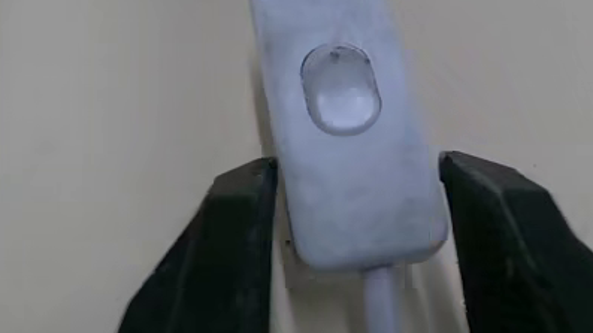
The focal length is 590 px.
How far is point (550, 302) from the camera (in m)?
0.063
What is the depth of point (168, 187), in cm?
11.6
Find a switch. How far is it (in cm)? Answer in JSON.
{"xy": [345, 130], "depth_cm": 9.2}
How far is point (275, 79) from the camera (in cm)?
10.1
